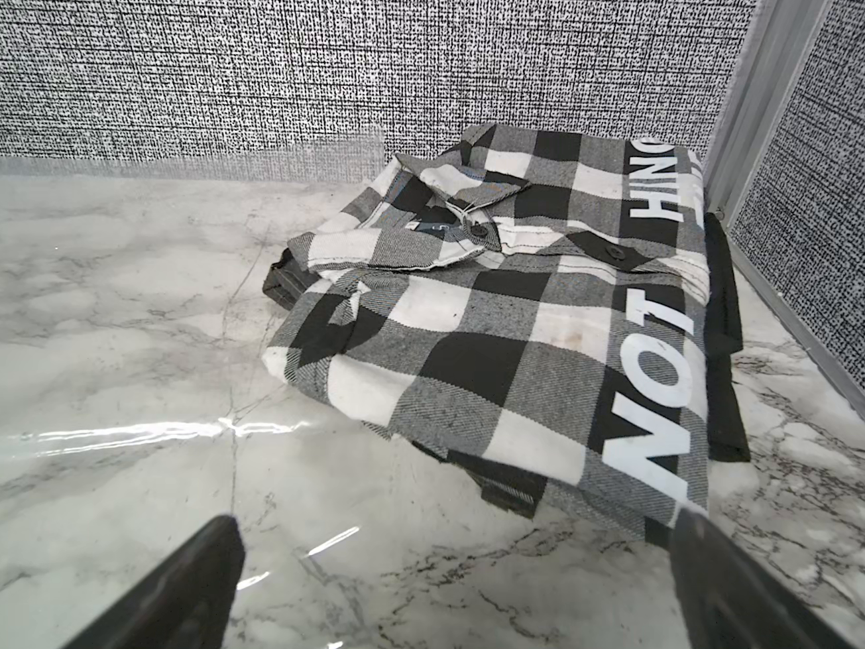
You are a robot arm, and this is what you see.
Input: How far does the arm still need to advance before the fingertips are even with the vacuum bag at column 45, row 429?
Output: Approximately 11.3 centimeters.
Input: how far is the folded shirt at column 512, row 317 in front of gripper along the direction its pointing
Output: Approximately 13.5 centimeters.
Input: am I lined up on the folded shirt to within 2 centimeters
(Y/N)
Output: N.
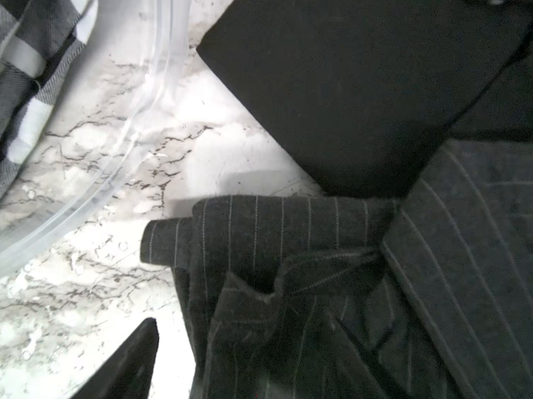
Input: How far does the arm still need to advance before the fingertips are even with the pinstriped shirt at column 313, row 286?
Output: Approximately 1.2 centimeters.
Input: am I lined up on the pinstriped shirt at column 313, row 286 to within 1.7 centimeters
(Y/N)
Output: N.
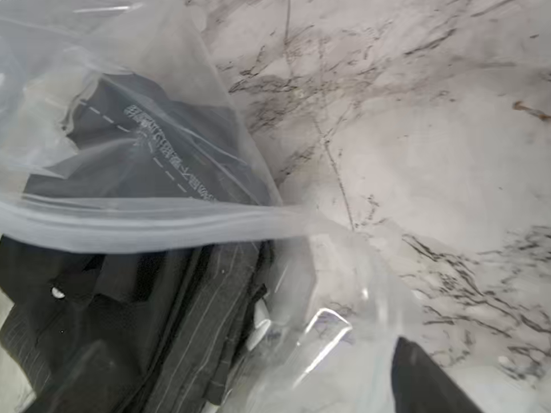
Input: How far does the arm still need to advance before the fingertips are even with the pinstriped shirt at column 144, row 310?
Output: Approximately 11.2 centimeters.
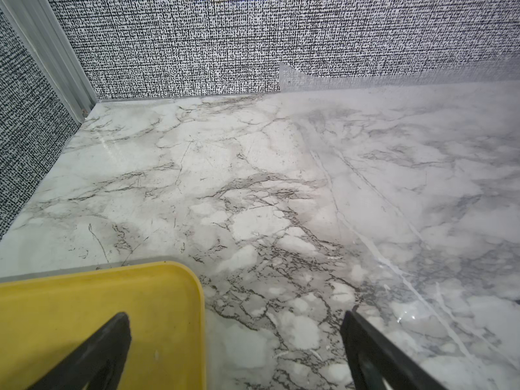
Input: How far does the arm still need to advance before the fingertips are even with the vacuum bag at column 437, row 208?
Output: Approximately 12.2 centimeters.
